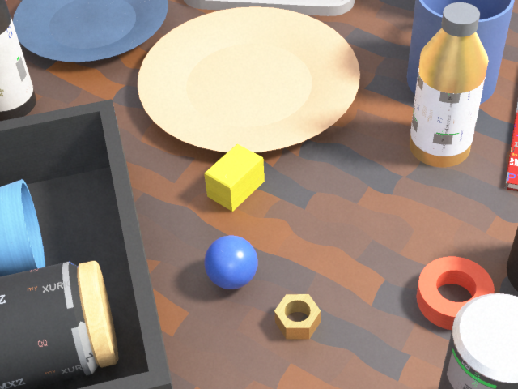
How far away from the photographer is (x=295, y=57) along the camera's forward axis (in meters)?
0.910

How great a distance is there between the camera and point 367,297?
2.317 feet

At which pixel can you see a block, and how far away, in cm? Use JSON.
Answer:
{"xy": [235, 177], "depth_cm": 75.7}

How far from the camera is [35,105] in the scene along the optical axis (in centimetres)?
88.3

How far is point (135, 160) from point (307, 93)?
0.623 ft

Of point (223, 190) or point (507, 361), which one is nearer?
point (507, 361)

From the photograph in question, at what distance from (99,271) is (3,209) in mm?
96

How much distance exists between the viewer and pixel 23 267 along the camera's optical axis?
684 millimetres

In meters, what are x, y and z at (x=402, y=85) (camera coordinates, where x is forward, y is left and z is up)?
(0.880, -0.149, 0.113)

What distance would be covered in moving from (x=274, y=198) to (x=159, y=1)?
0.319 metres

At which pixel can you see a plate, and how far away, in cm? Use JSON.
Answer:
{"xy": [248, 79], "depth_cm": 89.0}

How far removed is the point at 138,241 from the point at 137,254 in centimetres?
1.2

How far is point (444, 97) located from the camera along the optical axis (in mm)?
737

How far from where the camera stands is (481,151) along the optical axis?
81.2 centimetres

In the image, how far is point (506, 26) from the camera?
79.8 centimetres

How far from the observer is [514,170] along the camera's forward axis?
2.563ft

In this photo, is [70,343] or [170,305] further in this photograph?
[170,305]

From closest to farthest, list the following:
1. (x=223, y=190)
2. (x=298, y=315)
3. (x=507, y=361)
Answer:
(x=507, y=361) < (x=298, y=315) < (x=223, y=190)

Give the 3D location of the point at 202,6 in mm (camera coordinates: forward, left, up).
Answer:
(979, 65, 217)
